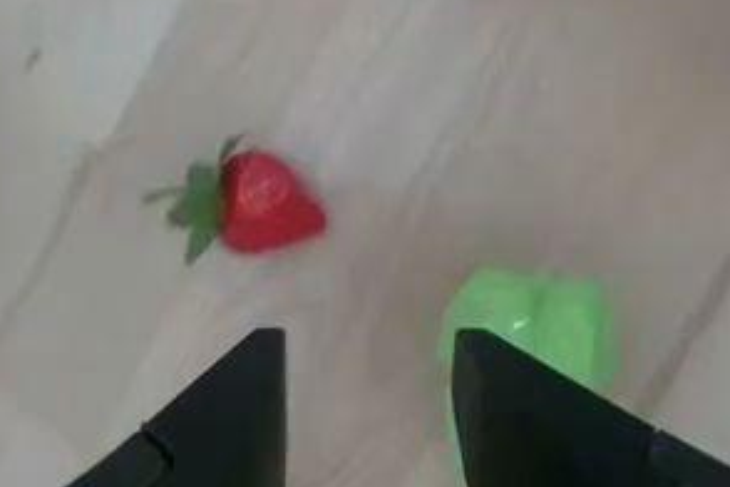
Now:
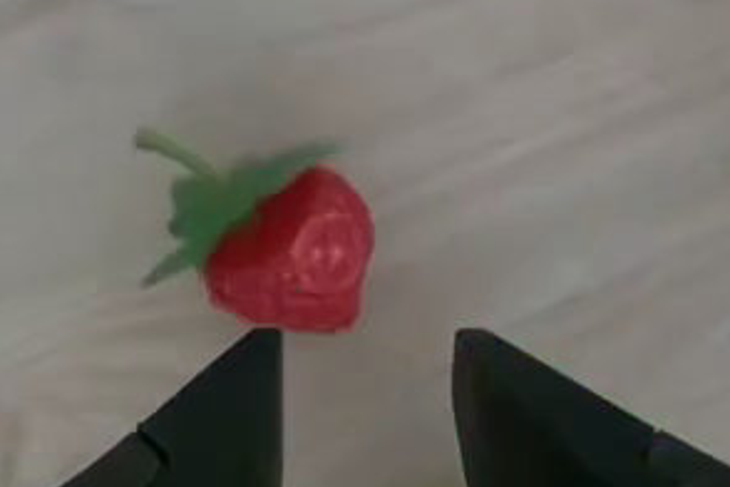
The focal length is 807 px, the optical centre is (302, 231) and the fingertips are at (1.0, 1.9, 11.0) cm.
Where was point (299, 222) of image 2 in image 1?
[236, 185]
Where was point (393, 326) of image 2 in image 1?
[353, 214]
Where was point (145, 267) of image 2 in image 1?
[180, 255]
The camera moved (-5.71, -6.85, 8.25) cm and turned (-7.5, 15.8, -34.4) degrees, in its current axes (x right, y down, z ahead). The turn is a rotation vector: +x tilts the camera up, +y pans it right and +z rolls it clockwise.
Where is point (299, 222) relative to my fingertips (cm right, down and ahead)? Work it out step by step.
Same point in image 1: (236, 185)
Lens distortion: small
Without the rotation = (236, 185) rotated by (7.5, -15.8, 34.4) degrees = (85, -22)
Shift in y = -22 - 222 = -244 px
Pixels from centre = -22 - 231 = -253 px
Depth = (focal length * move down - pixels from centre * move ahead) / shift = (807 * (-6.85) - (-253) * 8.25) / (-244) = (-5527.95 - (-2087.25)) / (-244) = -3440.7 / (-244) = 14.1 cm
Right of the camera = (x - centre x) * depth / focal length = (299 - 302) * 14.1 / 807 = -0.1 cm
Down from the camera = (y - centre y) * depth / focal length = (222 - 231) * 14.1 / 807 = -0.2 cm
From the fingertips = (right, down, depth) - fingertips = (-0.1, -0.2, 14.1) - (1.0, 1.9, 11.0) = (-1.1, -2.1, 3.1) cm
Is that point where the fingertips would close? no
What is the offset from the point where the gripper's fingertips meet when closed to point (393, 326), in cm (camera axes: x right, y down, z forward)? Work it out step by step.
Same point in image 1: (353, 214)
Lens distortion: small
Without the rotation = (353, 214) rotated by (7.5, -15.8, 34.4) degrees = (173, 78)
Shift in y = 78 - 326 = -248 px
Pixels from centre = 78 - 231 = -153 px
Depth = (focal length * move down - pixels from centre * move ahead) / shift = (807 * (-6.85) - (-153) * 8.25) / (-248) = (-5527.95 - (-1262.25)) / (-248) = -4265.7 / (-248) = 17.2 cm
Right of the camera = (x - centre x) * depth / focal length = (393 - 302) * 17.2 / 807 = 1.9 cm
Down from the camera = (y - centre y) * depth / focal length = (326 - 231) * 17.2 / 807 = 2.0 cm
From the fingertips = (right, down, depth) - fingertips = (1.9, 2.0, 17.2) - (1.0, 1.9, 11.0) = (0.9, 0.1, 6.2) cm
Is that point where the fingertips would close? no
